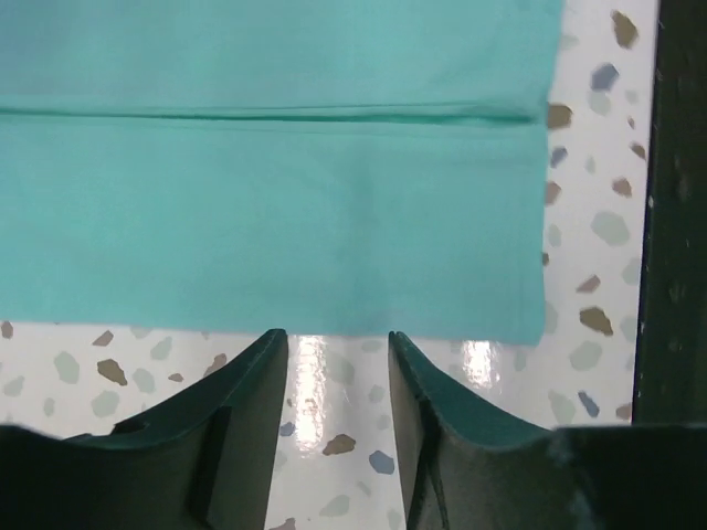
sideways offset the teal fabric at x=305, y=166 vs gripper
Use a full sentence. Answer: Lining my fingers up with the teal fabric takes a sideways move of 2.1 centimetres left.
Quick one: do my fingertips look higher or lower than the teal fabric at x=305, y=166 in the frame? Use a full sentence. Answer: In the frame, the fingertips appear lower than the teal fabric at x=305, y=166.
